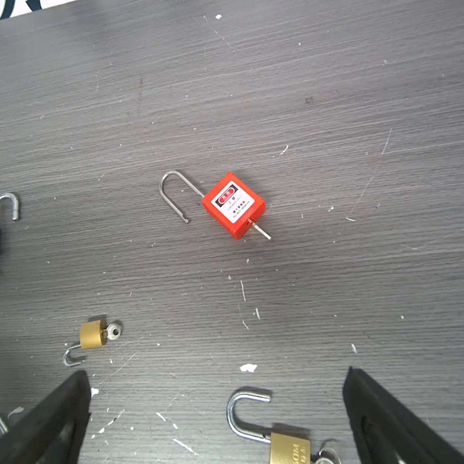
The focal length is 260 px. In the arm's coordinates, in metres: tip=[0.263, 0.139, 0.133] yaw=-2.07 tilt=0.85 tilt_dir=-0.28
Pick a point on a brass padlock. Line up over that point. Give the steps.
Brass padlock: at (289, 447)
Spot straight below the gripper: (255, 357)
Gap right in the image ≈ 0.021 m
Gap up in the image ≈ -0.053 m
Image right, in the arm's axes = (cos(yaw), sin(yaw)) = (cos(-2.07), sin(-2.07)) = (-0.479, -0.878)
Image up, in the arm's axes = (-sin(yaw), cos(yaw)) = (0.878, -0.479)
Move = gap right · image right + gap up · image up = 0.021 · (-0.479, -0.878) + (-0.053) · (0.878, -0.479) = (-0.057, 0.007) m
Target = tip + move = (0.263, 0.139) + (-0.057, 0.007) = (0.206, 0.146) m
Length of the move = √((-0.057)² + 0.007²) = 0.057 m
Lined up to begin with (within 0.02 m)? 0.057 ≥ 0.02, so no
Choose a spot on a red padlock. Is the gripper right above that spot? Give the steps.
Red padlock: at (232, 205)
Spot straight below the gripper: (255, 357)
Gap right in the image ≈ -0.012 m
Gap up in the image ≈ 0.116 m
Image right, in the arm's axes = (cos(yaw), sin(yaw)) = (cos(-2.07), sin(-2.07)) = (-0.479, -0.878)
Image up, in the arm's axes = (-sin(yaw), cos(yaw)) = (0.878, -0.479)
Move = gap right · image right + gap up · image up = -0.012 · (-0.479, -0.878) + 0.116 · (0.878, -0.479) = (0.108, -0.045) m
Target = tip + move = (0.263, 0.139) + (0.108, -0.045) = (0.371, 0.094) m
Length of the move = √(0.108² + (-0.045)²) = 0.117 m
Lined up (within 0.02 m)? 0.117 ≥ 0.02, so no
